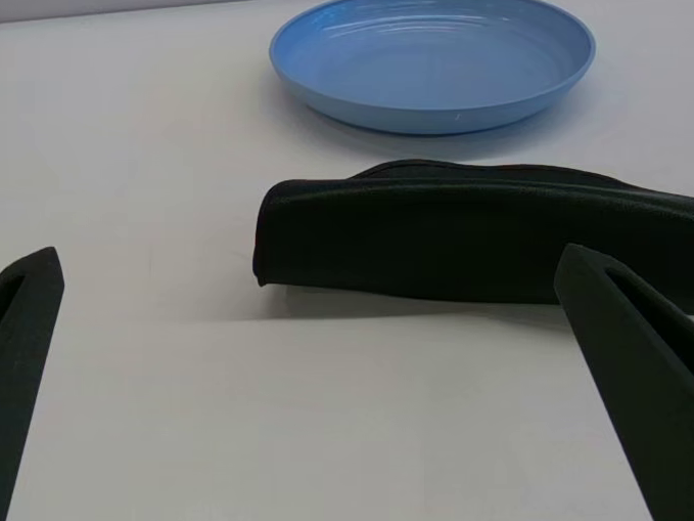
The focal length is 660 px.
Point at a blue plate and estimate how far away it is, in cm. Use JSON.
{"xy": [432, 60], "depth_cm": 44.6}
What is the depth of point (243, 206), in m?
0.345
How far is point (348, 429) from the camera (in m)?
0.236
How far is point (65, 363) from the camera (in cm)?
27.3
